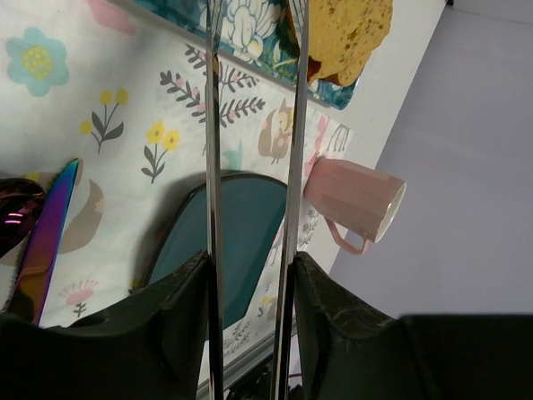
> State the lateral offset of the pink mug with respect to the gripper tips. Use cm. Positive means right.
11.3
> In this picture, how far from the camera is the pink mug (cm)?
41.2
